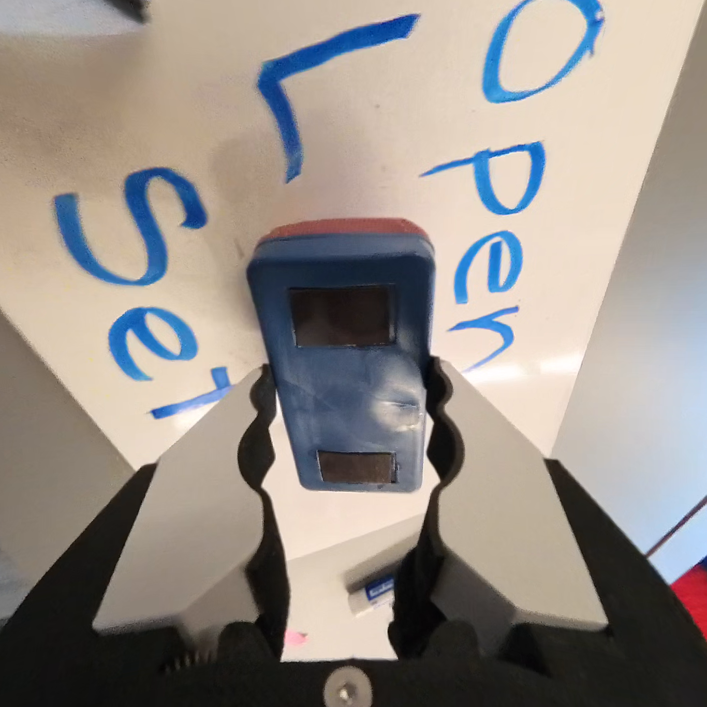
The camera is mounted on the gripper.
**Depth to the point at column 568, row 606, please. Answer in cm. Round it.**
6 cm.

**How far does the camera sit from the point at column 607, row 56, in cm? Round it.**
14 cm.

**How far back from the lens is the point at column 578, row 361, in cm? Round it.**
23 cm.

